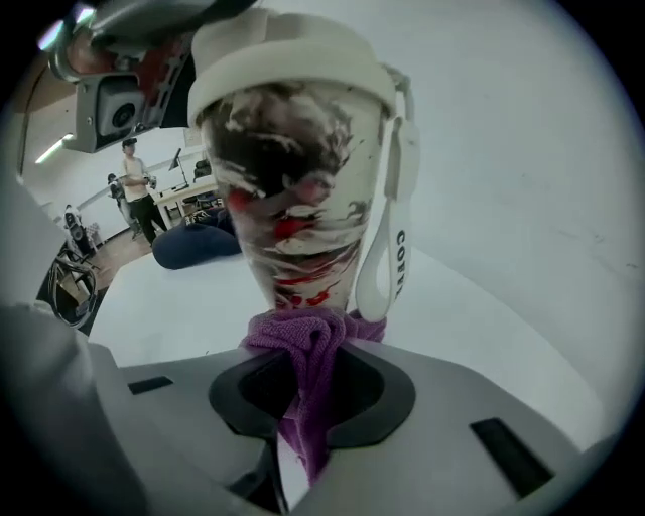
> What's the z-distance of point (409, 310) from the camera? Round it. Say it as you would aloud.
eighteen centimetres
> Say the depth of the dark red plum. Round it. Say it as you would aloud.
not in view
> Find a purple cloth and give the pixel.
(303, 338)
